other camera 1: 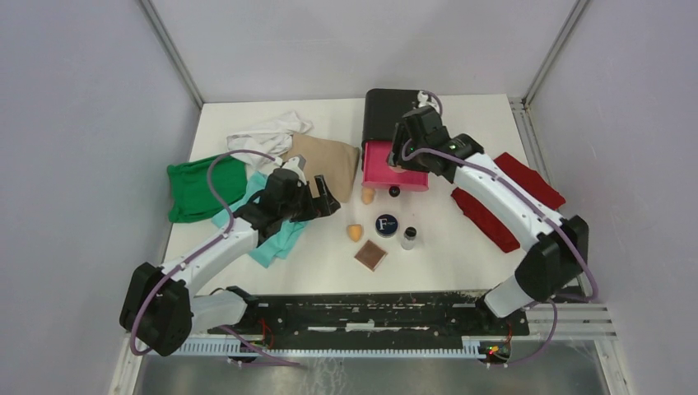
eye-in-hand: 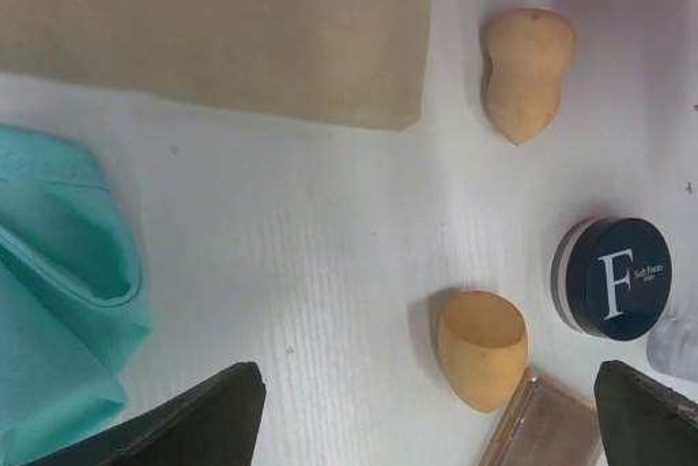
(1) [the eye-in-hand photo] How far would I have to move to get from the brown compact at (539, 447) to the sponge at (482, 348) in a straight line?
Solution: about 88 mm
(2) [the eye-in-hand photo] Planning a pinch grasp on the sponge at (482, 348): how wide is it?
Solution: about 39 mm
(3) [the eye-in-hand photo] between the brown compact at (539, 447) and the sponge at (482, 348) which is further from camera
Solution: the brown compact
